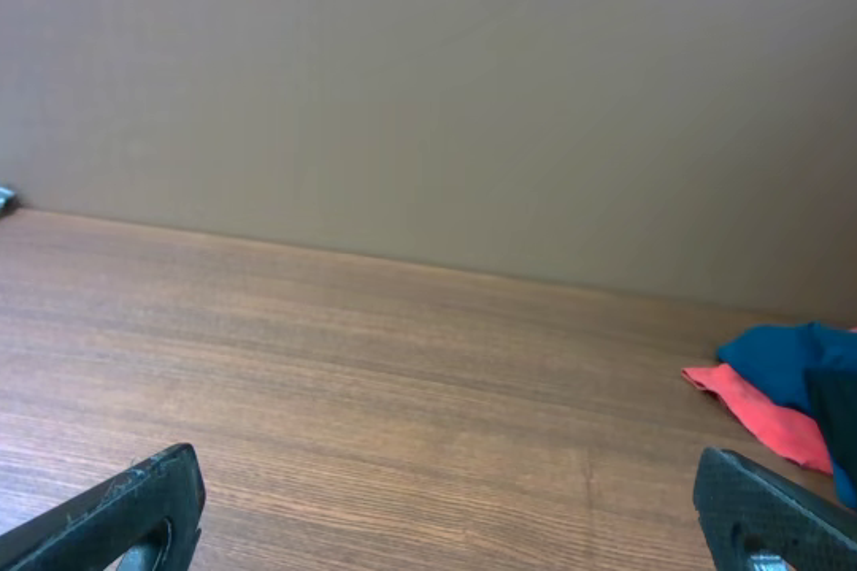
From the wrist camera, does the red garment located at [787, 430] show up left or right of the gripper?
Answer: right
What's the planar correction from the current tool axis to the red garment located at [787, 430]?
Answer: right: 9.9 inches and down: 7.8 inches
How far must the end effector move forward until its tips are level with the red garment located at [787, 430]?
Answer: 9.6 inches
